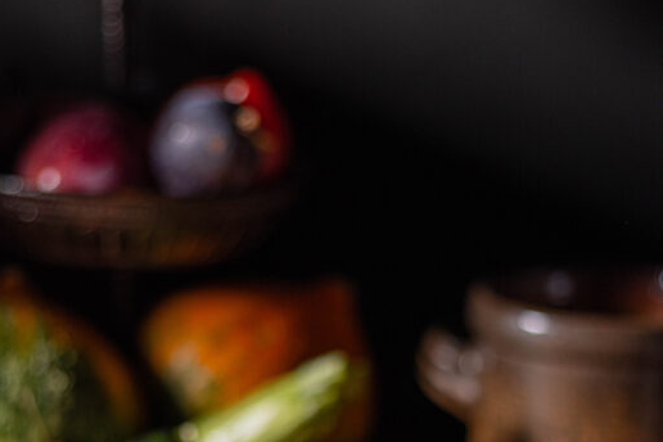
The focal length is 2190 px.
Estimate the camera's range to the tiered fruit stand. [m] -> 1.21 meters.
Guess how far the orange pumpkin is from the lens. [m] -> 1.27 meters.
